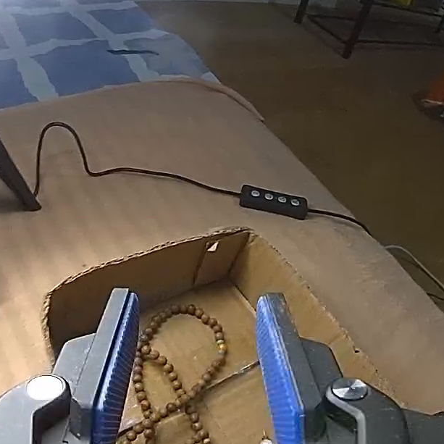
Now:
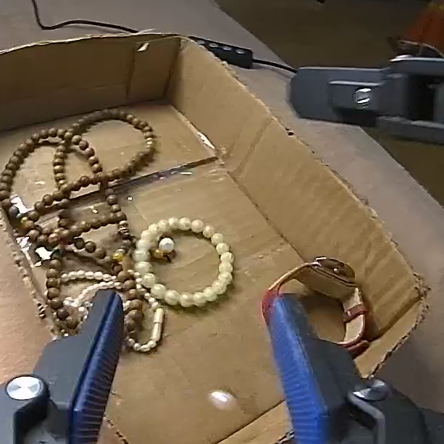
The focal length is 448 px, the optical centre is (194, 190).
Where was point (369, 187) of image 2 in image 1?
[414, 352]
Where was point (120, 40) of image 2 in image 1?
[191, 245]
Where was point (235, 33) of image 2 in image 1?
[284, 166]
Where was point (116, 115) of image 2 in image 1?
[184, 308]
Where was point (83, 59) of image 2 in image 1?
[154, 266]
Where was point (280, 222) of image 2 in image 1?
hidden
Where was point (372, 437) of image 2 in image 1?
on the gripper
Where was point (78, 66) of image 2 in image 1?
[149, 272]
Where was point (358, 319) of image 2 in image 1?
out of view
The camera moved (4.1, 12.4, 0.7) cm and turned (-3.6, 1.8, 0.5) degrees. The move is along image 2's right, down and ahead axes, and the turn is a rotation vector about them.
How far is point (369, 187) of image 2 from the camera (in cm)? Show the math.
Same point in image 1: (414, 352)
Lens distortion: too large to triangulate
Depth by eye ≈ 35.4 cm
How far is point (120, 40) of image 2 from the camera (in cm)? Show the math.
Same point in image 1: (191, 245)
Lens distortion: too large to triangulate
Depth by eye ≈ 30.1 cm
